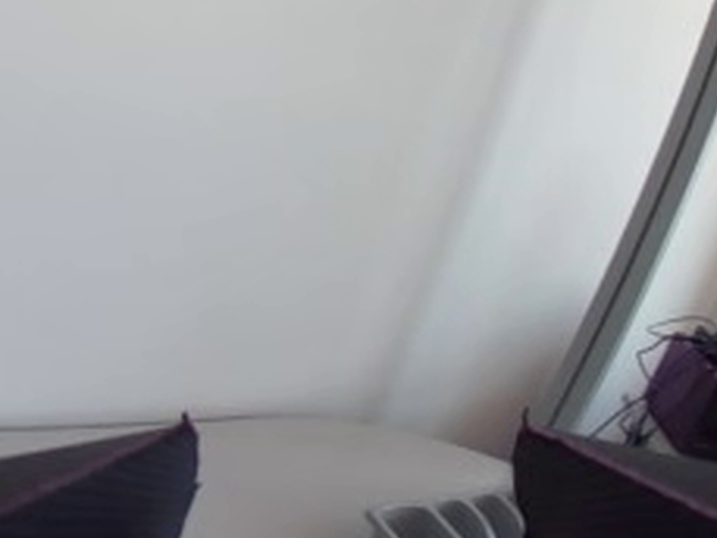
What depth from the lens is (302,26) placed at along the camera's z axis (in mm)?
772

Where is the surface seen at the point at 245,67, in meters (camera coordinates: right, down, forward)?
(-0.124, -0.222, 0.752)

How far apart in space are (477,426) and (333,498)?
629mm

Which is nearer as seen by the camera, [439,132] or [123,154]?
[123,154]

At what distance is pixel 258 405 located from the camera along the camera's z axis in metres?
0.99

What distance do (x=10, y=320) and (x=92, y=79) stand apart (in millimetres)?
271

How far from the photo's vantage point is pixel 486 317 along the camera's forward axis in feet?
4.12

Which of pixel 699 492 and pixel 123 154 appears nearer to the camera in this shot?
pixel 699 492

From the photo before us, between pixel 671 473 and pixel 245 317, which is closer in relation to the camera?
pixel 671 473

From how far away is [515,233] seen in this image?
3.938 ft

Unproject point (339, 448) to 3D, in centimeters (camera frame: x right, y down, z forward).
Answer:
(-2.6, 25.1, 96.7)

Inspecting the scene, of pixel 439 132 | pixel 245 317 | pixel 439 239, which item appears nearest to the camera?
pixel 245 317

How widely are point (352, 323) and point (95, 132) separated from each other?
496mm

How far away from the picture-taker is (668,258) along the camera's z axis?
1742 millimetres

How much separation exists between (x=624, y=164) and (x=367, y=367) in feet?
2.24

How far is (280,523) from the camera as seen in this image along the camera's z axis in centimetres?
76.5

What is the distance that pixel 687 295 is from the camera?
1.92 meters

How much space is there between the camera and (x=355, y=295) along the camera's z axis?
1.02 metres

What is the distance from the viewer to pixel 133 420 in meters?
0.86

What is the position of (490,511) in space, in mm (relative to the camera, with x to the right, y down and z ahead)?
(169, 311, 864)

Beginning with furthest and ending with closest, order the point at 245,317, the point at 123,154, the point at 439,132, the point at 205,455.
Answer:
the point at 439,132 > the point at 245,317 > the point at 205,455 > the point at 123,154

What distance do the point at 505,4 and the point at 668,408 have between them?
0.96 metres

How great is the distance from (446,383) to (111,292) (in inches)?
27.14
